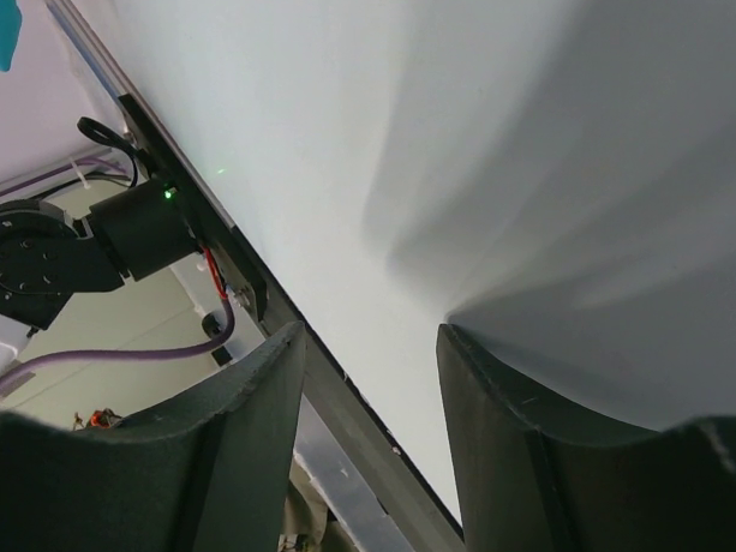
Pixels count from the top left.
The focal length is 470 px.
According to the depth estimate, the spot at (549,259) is 9.9 cm from the camera.
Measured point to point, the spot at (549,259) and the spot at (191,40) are 18.5 cm apart.
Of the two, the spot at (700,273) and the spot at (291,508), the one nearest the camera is the spot at (700,273).
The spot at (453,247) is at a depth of 12.5 cm.
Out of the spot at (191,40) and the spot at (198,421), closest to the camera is the spot at (198,421).
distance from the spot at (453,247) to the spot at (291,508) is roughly 114.7 cm
